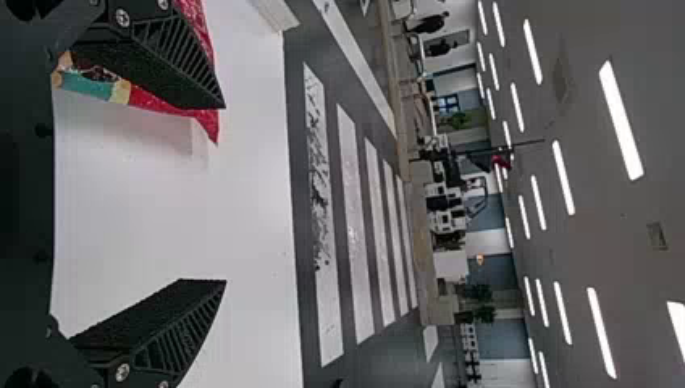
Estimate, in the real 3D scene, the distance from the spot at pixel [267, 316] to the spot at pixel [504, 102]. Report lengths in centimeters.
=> About 1074.9 cm, straight-line.
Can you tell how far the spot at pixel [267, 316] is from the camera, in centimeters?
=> About 48.0 cm from the camera.
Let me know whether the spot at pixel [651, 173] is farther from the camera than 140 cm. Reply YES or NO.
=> YES.
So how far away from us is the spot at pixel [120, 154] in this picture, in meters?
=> Roughly 0.306 m.
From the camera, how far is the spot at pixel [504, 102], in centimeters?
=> Looks like 984.6 cm.
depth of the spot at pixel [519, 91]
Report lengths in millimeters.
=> About 7926 mm from the camera.
